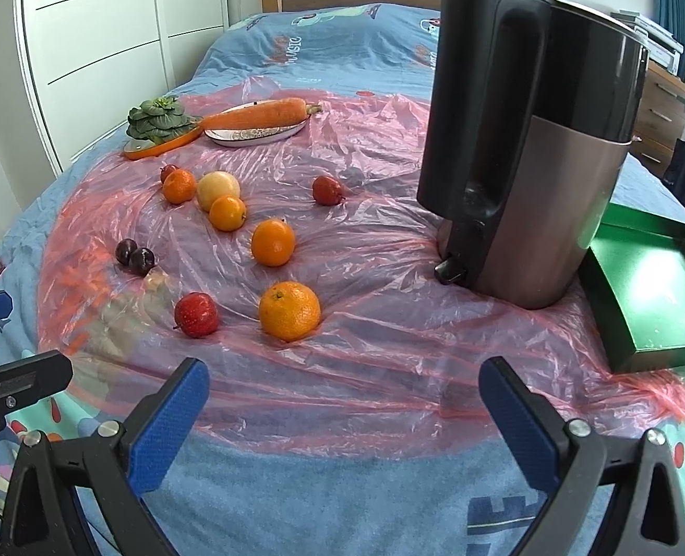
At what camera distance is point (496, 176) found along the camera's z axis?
7.29 inches

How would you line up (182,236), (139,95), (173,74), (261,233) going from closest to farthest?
(261,233), (182,236), (139,95), (173,74)

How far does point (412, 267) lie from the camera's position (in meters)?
0.263

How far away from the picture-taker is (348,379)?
0.662 feet

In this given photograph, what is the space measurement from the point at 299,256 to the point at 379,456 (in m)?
0.180

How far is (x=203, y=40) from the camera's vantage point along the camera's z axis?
1276 millimetres

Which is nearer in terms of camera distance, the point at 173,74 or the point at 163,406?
the point at 163,406

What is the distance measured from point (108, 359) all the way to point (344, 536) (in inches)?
8.68

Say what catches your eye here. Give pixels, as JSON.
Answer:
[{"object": "empty green square tray", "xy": [667, 281]}]

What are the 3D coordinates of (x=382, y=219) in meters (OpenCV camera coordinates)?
(0.039, -0.057, 0.307)

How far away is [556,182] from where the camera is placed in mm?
165

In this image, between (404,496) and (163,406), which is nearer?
(163,406)

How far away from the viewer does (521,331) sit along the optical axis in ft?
0.690

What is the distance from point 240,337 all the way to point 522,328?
20.9 centimetres

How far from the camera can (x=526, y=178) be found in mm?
175

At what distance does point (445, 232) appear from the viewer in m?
0.279

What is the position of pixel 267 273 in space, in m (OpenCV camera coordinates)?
(-0.065, -0.004, 0.274)

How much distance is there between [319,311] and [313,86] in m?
0.659
